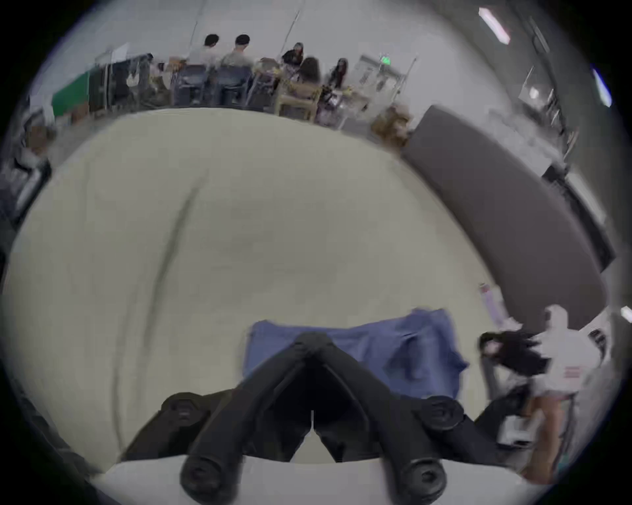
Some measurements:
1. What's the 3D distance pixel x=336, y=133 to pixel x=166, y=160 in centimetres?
95.5 centimeters
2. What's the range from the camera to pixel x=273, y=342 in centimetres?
23.0 centimeters
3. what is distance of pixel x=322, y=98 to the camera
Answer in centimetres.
324.6 centimeters
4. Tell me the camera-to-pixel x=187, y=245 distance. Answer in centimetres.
28.5 centimeters
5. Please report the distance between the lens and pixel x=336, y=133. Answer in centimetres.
100.4 centimeters
